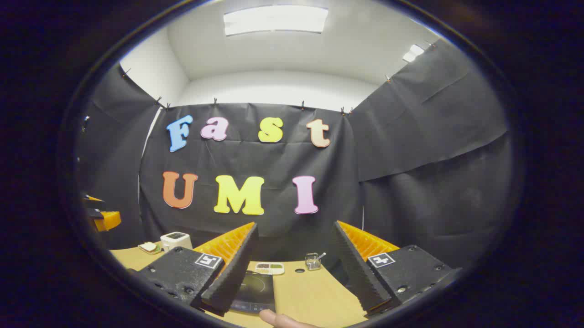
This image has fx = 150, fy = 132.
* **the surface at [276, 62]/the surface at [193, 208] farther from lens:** the surface at [276, 62]
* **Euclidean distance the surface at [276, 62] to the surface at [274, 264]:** 318.6 centimeters
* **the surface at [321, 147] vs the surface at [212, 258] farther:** the surface at [321, 147]
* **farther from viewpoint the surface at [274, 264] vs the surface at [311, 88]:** the surface at [311, 88]
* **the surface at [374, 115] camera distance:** 92.7 centimeters
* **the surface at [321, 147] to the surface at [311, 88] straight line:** 156.6 centimeters
